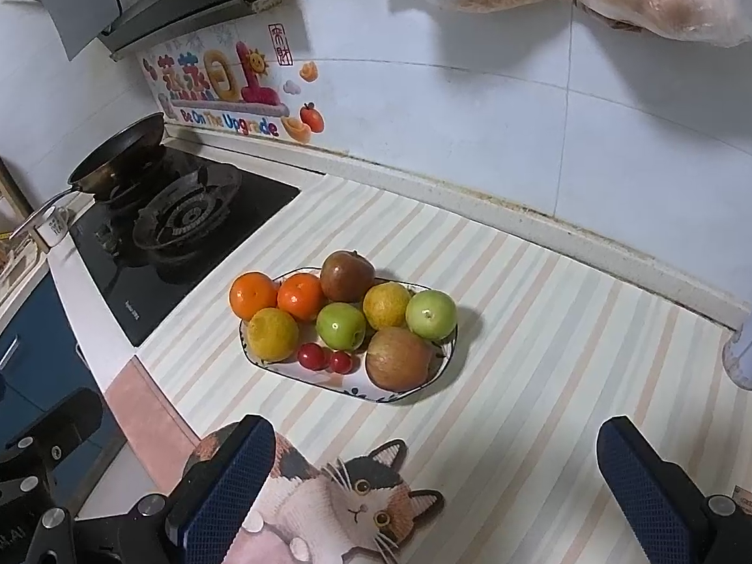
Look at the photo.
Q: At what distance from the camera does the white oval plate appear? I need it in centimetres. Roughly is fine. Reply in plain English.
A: I'd say 44 centimeters.
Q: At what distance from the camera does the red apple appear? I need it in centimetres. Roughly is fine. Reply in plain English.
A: I'd say 39 centimeters.
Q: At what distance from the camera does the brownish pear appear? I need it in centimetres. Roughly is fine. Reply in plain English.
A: I'd say 46 centimeters.
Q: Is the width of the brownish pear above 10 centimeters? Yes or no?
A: No
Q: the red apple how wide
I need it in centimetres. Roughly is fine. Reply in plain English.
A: Best guess: 7 centimeters.
